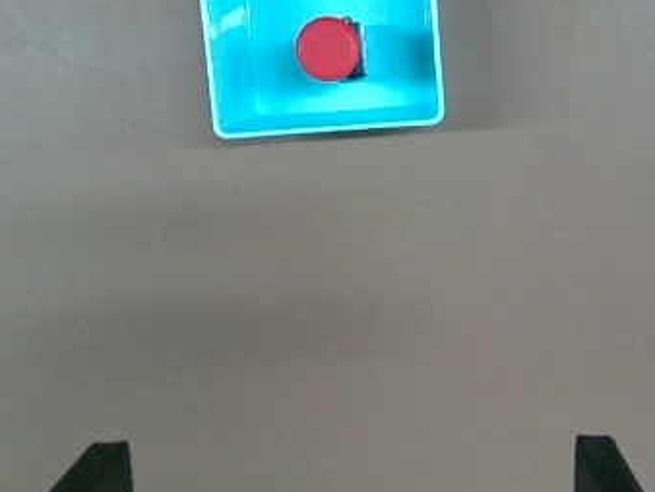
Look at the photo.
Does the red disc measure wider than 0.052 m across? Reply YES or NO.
NO
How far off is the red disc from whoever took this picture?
0.442 m
